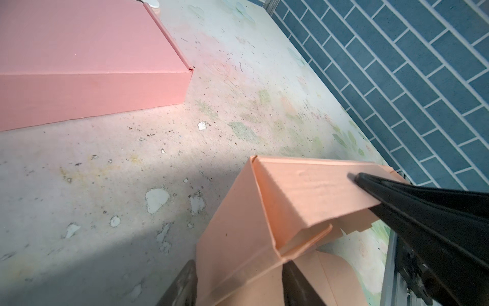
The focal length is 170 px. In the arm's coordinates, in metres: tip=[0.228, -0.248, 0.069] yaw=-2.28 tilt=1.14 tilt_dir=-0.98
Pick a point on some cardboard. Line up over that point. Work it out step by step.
Cardboard: at (291, 199)
Spot straight below the gripper: (220, 270)
Gap right in the picture ≈ -0.001 m
Gap up in the picture ≈ 0.018 m
Picture right, in the arm's axes = (cos(yaw), sin(yaw)) = (cos(-2.28), sin(-2.28)) = (-0.651, -0.759)
Picture up, in the arm's axes = (-sin(yaw), cos(yaw)) = (0.759, -0.651)
Move = gap right × picture right + gap up × picture up = -0.001 × (-0.651, -0.759) + 0.018 × (0.759, -0.651) = (0.014, -0.011) m
Goal = tip + move = (0.228, -0.248) + (0.014, -0.011) = (0.242, -0.259) m
Length of the move = √(0.014² + (-0.011)²) = 0.018 m
Lined up to begin with (within 0.02 m)? 0.018 < 0.02, so yes
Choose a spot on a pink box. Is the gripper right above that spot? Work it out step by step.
Pink box: at (92, 58)
Spot straight below the gripper: (220, 270)
Gap right in the picture ≈ -0.116 m
Gap up in the picture ≈ 0.129 m
Picture right, in the arm's axes = (cos(yaw), sin(yaw)) = (cos(-2.28), sin(-2.28)) = (-0.651, -0.759)
Picture up, in the arm's axes = (-sin(yaw), cos(yaw)) = (0.759, -0.651)
Move = gap right × picture right + gap up × picture up = -0.116 × (-0.651, -0.759) + 0.129 × (0.759, -0.651) = (0.173, 0.004) m
Goal = tip + move = (0.228, -0.248) + (0.173, 0.004) = (0.401, -0.244) m
Length of the move = √(0.173² + 0.004²) = 0.173 m
Lined up (within 0.02 m)? 0.173 ≥ 0.02, so no
